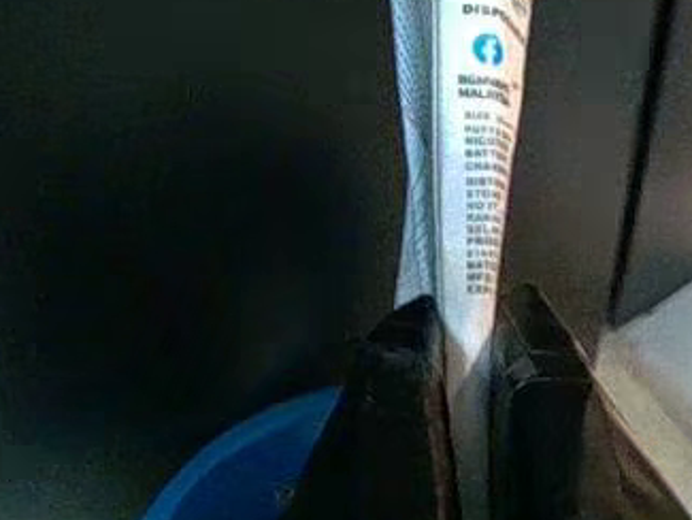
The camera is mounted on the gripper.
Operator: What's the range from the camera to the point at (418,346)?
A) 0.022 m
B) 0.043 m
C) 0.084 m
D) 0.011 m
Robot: C) 0.084 m
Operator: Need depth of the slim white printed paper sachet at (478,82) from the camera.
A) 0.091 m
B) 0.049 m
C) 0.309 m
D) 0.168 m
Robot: A) 0.091 m
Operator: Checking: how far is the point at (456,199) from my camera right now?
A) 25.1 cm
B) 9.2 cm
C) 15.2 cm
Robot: B) 9.2 cm
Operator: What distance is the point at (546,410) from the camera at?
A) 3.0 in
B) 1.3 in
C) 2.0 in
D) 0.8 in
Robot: A) 3.0 in
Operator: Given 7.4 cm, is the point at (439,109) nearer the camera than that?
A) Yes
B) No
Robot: B) No
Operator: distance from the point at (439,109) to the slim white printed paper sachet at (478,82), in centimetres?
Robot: 0.5 cm
